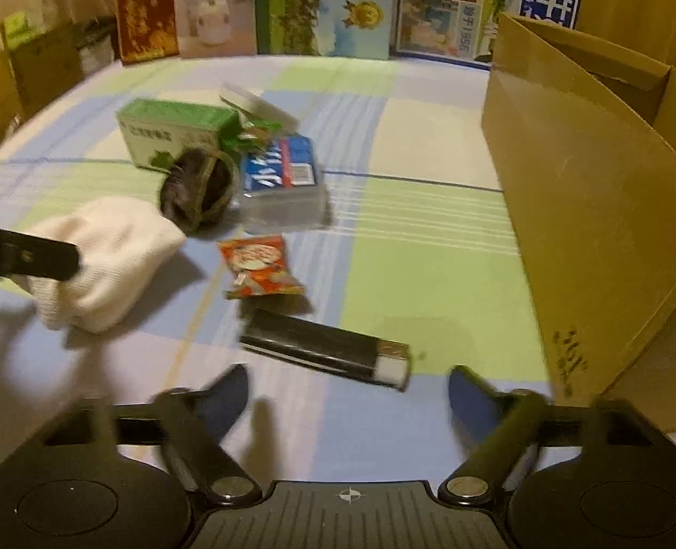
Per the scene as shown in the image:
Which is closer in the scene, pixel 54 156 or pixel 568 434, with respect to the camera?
pixel 568 434

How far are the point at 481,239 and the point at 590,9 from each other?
2.001 feet

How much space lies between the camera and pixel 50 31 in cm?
84.7

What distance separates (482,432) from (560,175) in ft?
0.480

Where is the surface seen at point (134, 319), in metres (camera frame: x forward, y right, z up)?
(0.203, -0.114, -0.025)

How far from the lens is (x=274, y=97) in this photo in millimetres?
422

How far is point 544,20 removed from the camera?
452mm

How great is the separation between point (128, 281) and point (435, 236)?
7.44 inches

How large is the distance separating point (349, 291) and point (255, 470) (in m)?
0.110

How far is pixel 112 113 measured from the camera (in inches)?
16.27

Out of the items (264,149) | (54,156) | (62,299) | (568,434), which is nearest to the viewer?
(568,434)

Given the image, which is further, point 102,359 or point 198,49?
point 198,49

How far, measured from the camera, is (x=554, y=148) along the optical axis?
7.37 inches

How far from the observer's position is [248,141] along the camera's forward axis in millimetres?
264

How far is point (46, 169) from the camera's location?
329 millimetres

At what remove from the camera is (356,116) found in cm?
38.6

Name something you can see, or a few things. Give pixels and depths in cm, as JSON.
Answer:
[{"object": "open cardboard box", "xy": [591, 184], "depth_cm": 14.6}, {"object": "cloth", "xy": [105, 264], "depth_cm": 18.0}, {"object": "black lighter", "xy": [324, 350], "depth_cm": 18.3}]

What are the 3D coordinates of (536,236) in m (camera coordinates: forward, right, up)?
(0.219, 0.118, 0.023)
